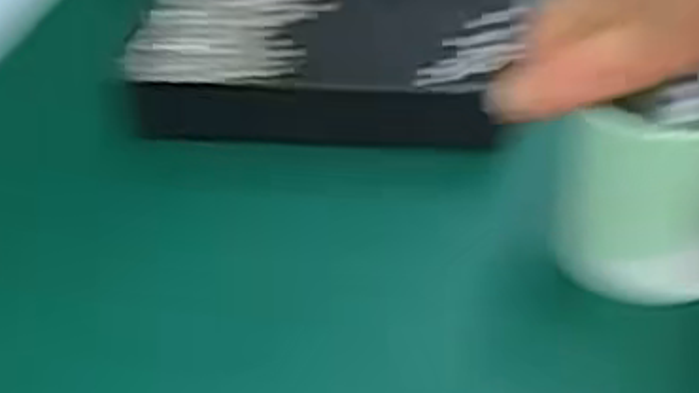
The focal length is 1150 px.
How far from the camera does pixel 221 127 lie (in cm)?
40.3

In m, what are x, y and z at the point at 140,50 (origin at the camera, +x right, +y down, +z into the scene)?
(-0.073, -0.051, 0.410)

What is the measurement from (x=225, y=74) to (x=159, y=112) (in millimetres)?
26

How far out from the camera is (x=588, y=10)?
0.299 metres

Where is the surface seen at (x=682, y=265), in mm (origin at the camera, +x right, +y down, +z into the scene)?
(92, 19, 312)

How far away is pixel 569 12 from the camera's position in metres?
0.305

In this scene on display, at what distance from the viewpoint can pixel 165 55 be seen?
16.11 inches

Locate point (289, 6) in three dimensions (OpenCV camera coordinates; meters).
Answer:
(-0.022, -0.071, 0.437)

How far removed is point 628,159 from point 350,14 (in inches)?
6.64

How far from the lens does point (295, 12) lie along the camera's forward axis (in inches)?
17.09

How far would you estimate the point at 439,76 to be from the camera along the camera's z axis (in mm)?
393

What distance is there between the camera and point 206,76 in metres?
0.407

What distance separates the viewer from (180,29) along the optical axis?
0.423 metres

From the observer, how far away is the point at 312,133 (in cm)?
40.0

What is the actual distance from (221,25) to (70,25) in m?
0.067
